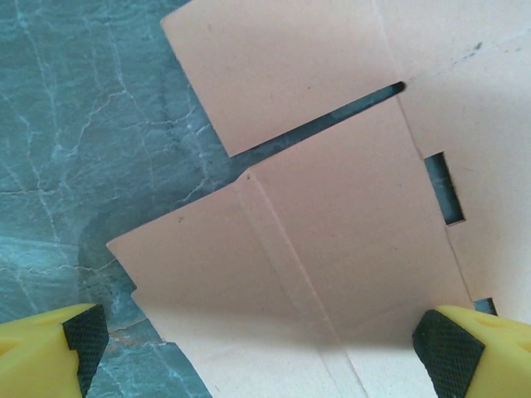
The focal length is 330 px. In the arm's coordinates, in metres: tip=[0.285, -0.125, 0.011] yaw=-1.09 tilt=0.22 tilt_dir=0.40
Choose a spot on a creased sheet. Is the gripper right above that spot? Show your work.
Creased sheet: pixel (332, 215)
Where the gripper would land: (265, 316)
Offset right in the picture ~ 0.019 m
Offset up in the picture ~ 0.030 m
Picture right, in the arm's axes = (cos(yaw), sin(yaw)) = (cos(-1.09), sin(-1.09)) = (0.462, -0.887)
Picture up, in the arm's axes = (-sin(yaw), cos(yaw)) = (0.887, 0.462)
Move = offset right * picture right + offset up * picture up = 0.019 * (0.462, -0.887) + 0.030 * (0.887, 0.462) = (0.035, -0.003) m
Goal = tip + move = (0.285, -0.125) + (0.035, -0.003) = (0.320, -0.128) m
Length of the move = sqrt(0.035**2 + (-0.003)**2) = 0.035 m
Lined up (within 0.02 m)? 0.035 >= 0.02, so no
